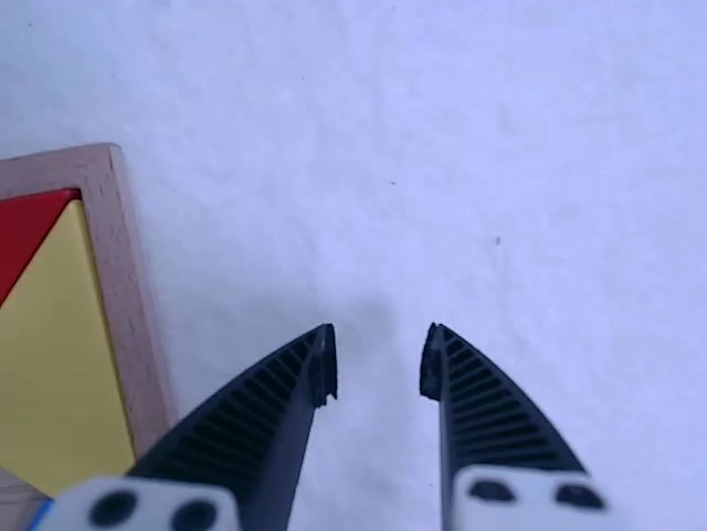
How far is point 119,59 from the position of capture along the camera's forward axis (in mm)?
127

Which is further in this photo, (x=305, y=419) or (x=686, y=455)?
(x=686, y=455)

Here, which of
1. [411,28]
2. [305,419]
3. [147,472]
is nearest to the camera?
[147,472]

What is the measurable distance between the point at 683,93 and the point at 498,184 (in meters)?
0.055

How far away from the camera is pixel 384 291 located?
0.448 ft

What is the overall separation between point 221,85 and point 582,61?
0.311 ft

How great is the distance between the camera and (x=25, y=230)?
0.402 feet

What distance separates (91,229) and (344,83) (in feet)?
0.241

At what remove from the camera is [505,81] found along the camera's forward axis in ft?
0.433

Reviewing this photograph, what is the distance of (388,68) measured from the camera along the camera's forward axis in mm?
130

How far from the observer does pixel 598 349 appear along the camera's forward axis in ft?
0.461

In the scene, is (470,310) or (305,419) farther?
(470,310)

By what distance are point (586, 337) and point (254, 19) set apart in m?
0.123

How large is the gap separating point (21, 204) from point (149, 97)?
1.60 inches

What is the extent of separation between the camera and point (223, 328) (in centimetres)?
13.6

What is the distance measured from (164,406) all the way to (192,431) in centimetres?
4.9

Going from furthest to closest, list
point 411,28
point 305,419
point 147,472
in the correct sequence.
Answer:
point 411,28 → point 305,419 → point 147,472

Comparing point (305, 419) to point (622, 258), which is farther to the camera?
point (622, 258)

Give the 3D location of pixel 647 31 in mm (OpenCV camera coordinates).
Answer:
(75, -62, 132)

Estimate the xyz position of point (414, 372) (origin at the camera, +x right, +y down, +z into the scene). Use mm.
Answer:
(14, 30, 139)

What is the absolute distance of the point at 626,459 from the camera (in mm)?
144

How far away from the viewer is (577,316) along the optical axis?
139 mm

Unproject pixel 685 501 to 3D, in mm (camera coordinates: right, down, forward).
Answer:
(94, 69, 146)
